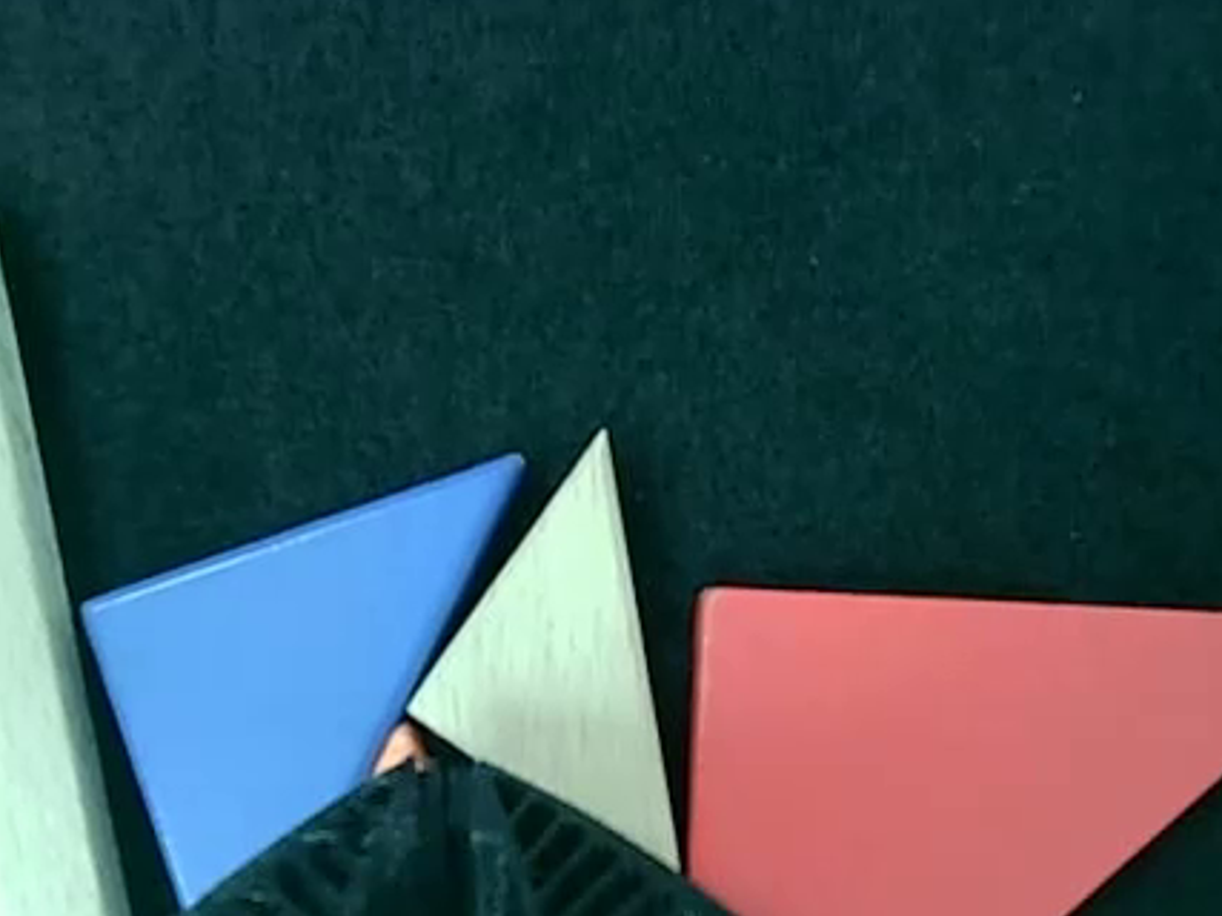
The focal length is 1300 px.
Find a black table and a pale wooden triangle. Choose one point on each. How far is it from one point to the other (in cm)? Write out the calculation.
Black table: at (937, 218), depth ≈ 13.9 cm
Pale wooden triangle: at (562, 676), depth ≈ 13.2 cm
Difference across the image ≈ 6.3 cm
Depth difference = 13.9 - 13.2 = 0.7 cm
Straight-line distance = √(difference across the image² + depth difference²) = √(6.3² + 0.7²) = 6.3 cm
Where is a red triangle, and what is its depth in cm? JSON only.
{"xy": [937, 759], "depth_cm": 13.1}
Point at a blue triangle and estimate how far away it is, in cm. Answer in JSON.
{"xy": [299, 665], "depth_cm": 13.2}
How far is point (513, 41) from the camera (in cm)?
14.0
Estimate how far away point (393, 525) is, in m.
0.132
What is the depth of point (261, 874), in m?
0.109
